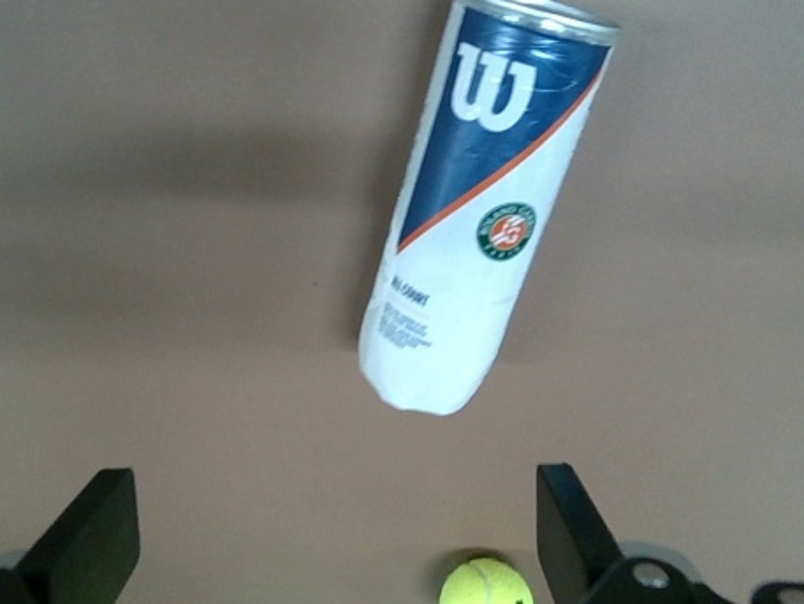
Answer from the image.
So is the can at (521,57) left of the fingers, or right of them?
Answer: Right.
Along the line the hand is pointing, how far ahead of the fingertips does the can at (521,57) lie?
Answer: 12.8 cm.
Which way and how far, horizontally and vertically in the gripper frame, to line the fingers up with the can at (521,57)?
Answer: 6.9 cm to the right / 11.6 cm up.
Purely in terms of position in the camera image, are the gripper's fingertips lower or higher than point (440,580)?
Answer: Higher.
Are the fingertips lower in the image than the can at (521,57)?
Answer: Yes.
